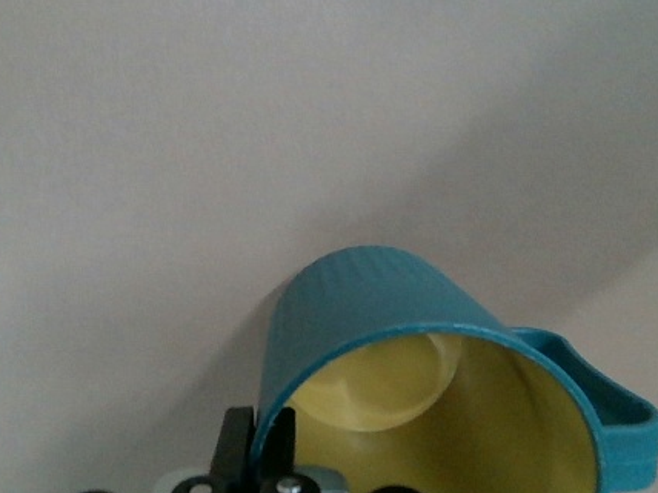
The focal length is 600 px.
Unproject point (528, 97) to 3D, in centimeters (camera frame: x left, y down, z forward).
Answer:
(-8.4, -6.3, 25.3)

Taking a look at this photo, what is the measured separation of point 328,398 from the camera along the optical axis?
0.760 feet

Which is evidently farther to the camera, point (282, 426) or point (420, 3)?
point (420, 3)

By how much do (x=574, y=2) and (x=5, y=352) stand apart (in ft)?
0.934

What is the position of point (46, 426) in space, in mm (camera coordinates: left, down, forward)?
(128, 82, 266)

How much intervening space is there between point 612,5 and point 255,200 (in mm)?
169

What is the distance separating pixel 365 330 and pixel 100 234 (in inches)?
6.08

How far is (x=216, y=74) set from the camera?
0.237m

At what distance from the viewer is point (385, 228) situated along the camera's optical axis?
0.259 m

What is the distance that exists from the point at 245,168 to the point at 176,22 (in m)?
0.064

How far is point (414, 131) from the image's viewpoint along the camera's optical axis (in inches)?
9.91

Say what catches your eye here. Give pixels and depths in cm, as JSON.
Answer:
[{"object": "teal ribbed cup", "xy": [389, 312], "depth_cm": 14.9}]

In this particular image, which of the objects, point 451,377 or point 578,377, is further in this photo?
point 451,377

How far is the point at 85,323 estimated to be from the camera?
257mm

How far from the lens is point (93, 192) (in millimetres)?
244

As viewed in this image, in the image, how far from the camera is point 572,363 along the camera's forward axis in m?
0.205

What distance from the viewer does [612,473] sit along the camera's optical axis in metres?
0.162

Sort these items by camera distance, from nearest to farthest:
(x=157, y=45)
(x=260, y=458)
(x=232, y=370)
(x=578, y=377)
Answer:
(x=260, y=458) < (x=578, y=377) < (x=157, y=45) < (x=232, y=370)
